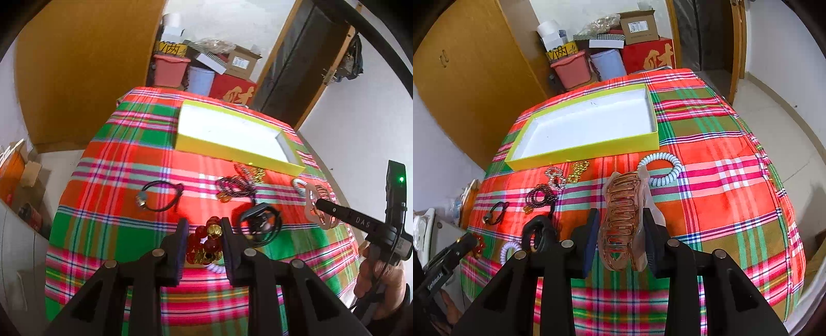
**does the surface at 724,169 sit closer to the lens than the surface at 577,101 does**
Yes

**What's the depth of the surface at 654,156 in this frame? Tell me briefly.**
0.21 m, roughly.

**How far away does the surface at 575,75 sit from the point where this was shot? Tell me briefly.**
It's 0.82 m away.

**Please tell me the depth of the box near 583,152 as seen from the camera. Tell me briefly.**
That's 0.22 m.

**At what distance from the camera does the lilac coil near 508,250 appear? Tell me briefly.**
It's roughly 0.18 m from the lens.

